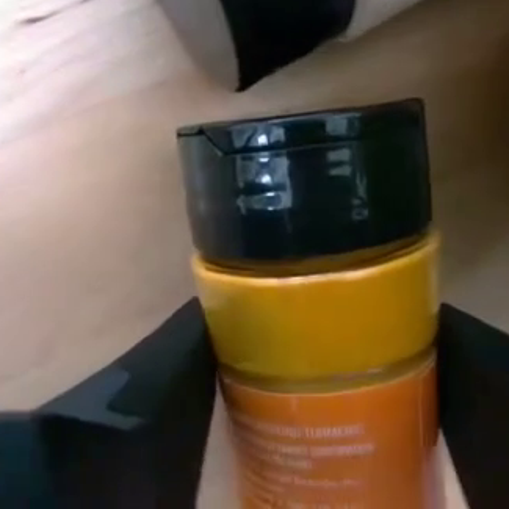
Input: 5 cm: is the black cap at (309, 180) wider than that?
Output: no
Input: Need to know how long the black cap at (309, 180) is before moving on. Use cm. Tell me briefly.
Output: Measured end to end, the black cap at (309, 180) is approximately 4.1 cm.
